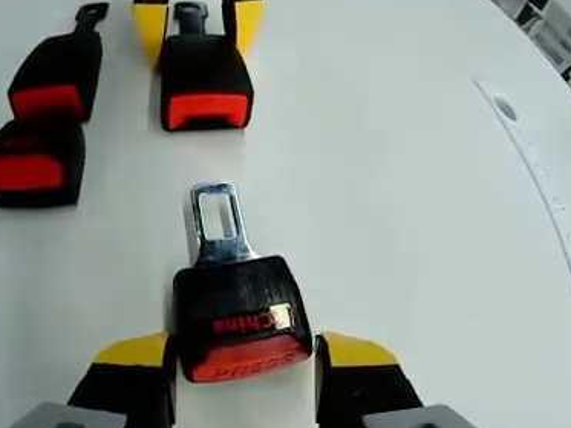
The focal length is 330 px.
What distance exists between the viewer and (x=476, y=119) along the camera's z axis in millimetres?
292

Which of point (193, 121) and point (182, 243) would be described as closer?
point (182, 243)

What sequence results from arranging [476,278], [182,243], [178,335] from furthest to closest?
[476,278]
[182,243]
[178,335]

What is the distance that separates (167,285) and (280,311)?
0.174 feet

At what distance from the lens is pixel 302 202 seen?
0.581 ft

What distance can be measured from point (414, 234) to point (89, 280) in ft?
0.59

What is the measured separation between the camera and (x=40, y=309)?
110 millimetres

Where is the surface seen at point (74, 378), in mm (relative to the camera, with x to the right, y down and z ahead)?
(-85, 72, 103)

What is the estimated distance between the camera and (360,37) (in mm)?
294

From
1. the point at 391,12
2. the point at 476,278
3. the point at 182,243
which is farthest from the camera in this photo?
the point at 391,12

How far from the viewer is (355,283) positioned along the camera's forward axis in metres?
0.16

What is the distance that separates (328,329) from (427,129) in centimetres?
18.9

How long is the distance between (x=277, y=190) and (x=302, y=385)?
0.10 metres

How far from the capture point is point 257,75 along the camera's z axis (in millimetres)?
220

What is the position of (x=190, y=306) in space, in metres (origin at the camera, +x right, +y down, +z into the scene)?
(-0.035, 0.036, 0.117)

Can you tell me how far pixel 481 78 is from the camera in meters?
0.35

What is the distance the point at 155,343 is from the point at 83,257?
0.214 feet

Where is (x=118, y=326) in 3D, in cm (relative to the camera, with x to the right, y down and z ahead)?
(-7.0, 5.0, 12.0)

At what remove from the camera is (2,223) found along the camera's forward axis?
0.12 metres

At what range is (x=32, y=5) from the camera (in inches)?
8.13

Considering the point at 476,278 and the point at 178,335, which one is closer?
the point at 178,335

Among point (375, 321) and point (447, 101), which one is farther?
point (447, 101)

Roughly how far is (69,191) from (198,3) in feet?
0.67
